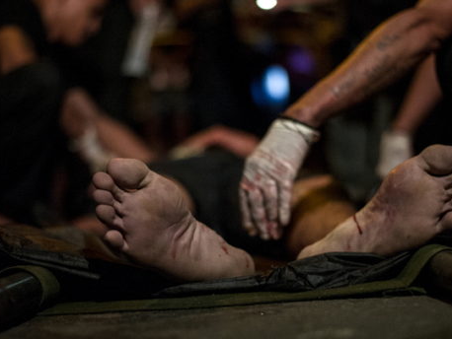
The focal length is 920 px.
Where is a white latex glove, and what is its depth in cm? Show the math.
Position in the image: (273, 176)
Opposite edges: (253, 235), (292, 120)
Size in the image = √((292 - 253)² + (235 - 120)²) = 121 px
True size ≈ 16.0 cm
Distance from the camera = focal length × true size / size in the image = 920 × 16.0 / 121 = 121.7 cm
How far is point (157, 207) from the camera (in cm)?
102.1
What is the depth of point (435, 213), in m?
1.04
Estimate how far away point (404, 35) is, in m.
1.26
